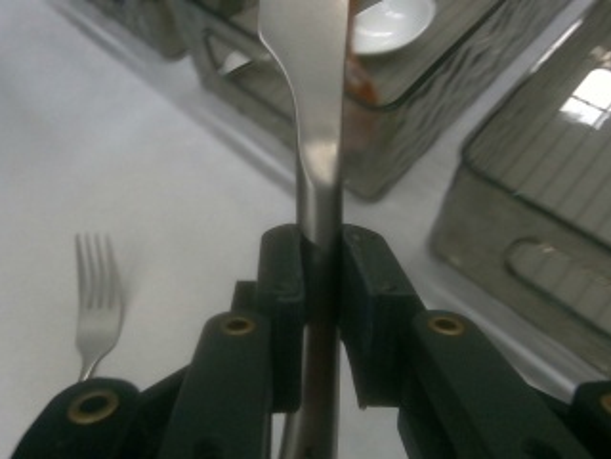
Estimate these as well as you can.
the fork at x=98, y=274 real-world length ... 7 centimetres
